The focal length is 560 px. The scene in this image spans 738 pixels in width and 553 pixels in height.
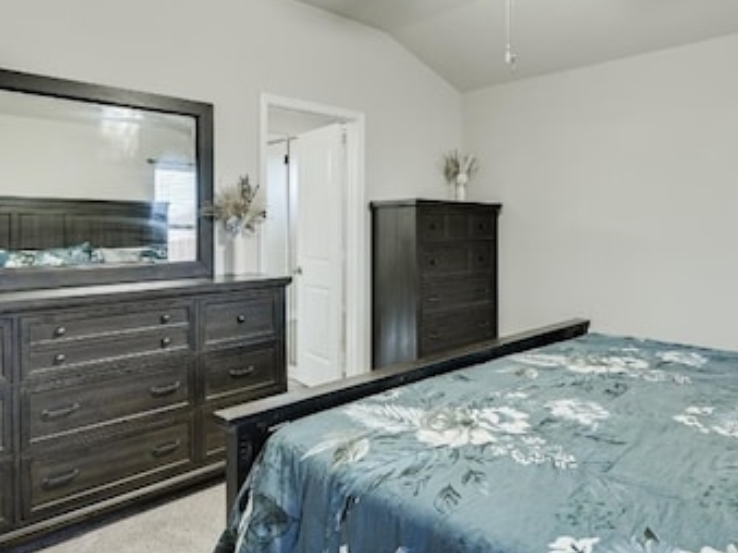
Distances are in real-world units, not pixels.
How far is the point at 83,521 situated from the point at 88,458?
0.96 feet

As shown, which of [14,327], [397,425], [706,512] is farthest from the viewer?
[14,327]

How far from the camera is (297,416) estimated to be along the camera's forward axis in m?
1.77

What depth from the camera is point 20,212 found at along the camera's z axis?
9.55ft

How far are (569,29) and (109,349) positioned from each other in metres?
3.40

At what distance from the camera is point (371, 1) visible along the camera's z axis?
373 cm

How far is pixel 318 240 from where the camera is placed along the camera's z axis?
15.4 feet

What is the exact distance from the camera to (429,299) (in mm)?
4205

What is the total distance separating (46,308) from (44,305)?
15 mm

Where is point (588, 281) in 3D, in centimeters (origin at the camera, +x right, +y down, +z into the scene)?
(170, 3, 415)

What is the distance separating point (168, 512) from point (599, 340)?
2.24 m

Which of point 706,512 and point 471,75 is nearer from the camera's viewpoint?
point 706,512

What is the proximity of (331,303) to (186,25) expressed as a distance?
225cm

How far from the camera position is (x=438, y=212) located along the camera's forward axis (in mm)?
4202

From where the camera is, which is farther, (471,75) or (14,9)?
(471,75)

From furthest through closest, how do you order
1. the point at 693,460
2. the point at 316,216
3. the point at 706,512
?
the point at 316,216 > the point at 693,460 > the point at 706,512

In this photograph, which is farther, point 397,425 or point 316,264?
point 316,264

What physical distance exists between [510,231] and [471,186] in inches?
22.8

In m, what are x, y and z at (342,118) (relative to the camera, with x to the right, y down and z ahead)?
(-0.17, -1.20, 4.17)

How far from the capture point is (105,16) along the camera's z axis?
3.08 meters

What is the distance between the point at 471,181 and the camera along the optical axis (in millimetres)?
4921

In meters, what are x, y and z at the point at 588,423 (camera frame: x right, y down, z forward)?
(0.65, 0.43, 1.63)

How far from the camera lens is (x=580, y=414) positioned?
1700 millimetres
